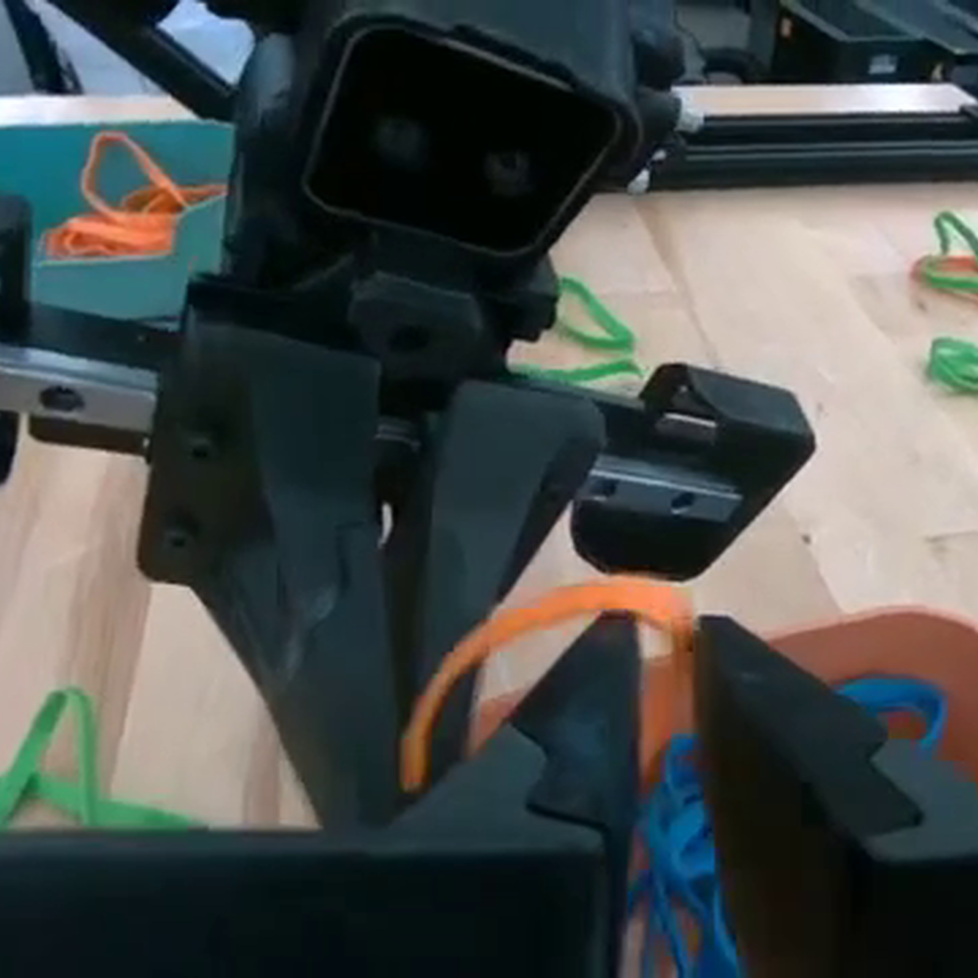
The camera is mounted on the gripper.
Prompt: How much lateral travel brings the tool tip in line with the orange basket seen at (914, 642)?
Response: 7.6 cm to the right.

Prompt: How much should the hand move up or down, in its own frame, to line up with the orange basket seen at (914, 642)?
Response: 6.4 cm down.

